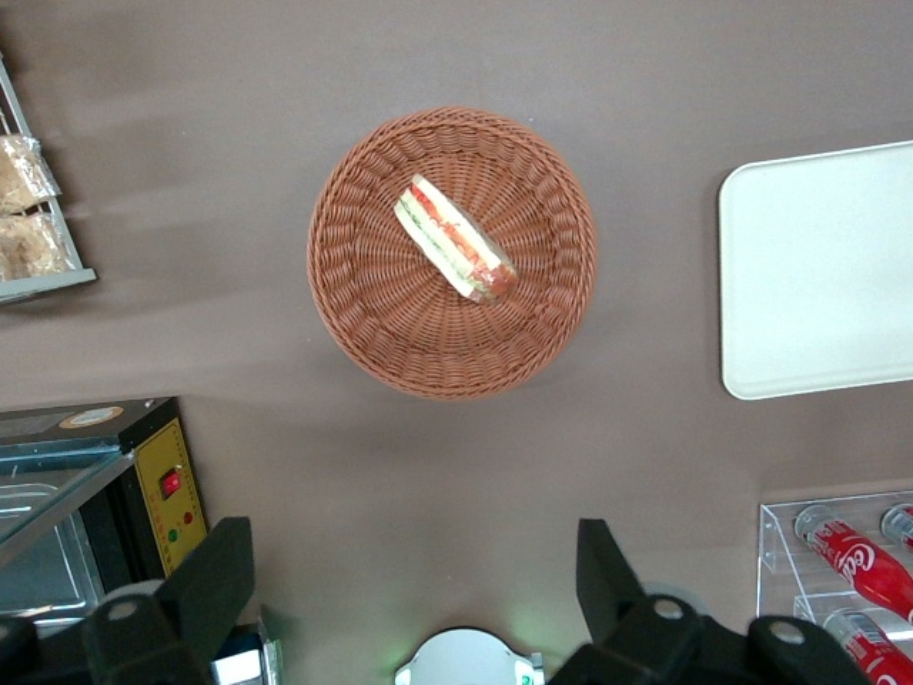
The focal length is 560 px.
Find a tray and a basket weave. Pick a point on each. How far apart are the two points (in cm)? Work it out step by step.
Tray: at (816, 229), depth ≈ 59.9 cm
Basket weave: at (432, 343), depth ≈ 62.5 cm
Difference in the image plane ≈ 43.7 cm
Depth difference = 62.5 − 59.9 = 2.6 cm
Distance = √(difference in the image plane² + depth difference²) = √(43.7² + 2.6²) = 43.8 cm
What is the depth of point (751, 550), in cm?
70.3
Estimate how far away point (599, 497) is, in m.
0.687
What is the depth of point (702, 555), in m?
0.706
